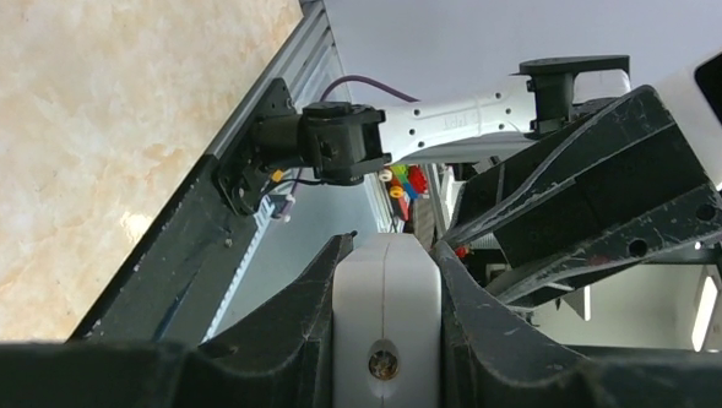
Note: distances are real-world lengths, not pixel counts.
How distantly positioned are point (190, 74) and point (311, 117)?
0.419 ft

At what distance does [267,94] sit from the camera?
645 mm

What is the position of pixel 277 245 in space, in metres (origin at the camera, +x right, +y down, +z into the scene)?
(-0.104, 0.052, 0.673)

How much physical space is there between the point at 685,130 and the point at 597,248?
7.7cm

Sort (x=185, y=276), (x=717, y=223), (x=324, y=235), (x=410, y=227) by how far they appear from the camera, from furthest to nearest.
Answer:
1. (x=410, y=227)
2. (x=324, y=235)
3. (x=185, y=276)
4. (x=717, y=223)

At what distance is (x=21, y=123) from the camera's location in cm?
35.2

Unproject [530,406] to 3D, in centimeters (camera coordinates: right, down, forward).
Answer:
(1.5, 1.8, 4.6)

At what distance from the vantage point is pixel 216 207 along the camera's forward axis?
55.1cm

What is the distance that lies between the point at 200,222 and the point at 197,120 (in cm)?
10.0

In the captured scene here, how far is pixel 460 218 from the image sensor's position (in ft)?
0.811

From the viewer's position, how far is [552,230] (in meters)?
0.240

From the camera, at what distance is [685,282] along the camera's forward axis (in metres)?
4.248

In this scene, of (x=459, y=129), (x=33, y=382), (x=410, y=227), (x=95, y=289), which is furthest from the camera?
(x=410, y=227)

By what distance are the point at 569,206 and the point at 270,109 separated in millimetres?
470

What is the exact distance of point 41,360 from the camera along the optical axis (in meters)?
0.035

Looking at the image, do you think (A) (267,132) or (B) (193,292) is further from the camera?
(A) (267,132)

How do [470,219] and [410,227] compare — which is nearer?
[470,219]

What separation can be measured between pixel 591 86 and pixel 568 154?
1.259 ft

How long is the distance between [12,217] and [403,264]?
0.338 metres

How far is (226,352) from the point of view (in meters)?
0.075

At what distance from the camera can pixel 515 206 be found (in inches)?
8.61

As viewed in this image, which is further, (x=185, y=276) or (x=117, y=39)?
(x=185, y=276)

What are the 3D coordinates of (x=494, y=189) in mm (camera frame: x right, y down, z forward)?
(66, -7, 257)
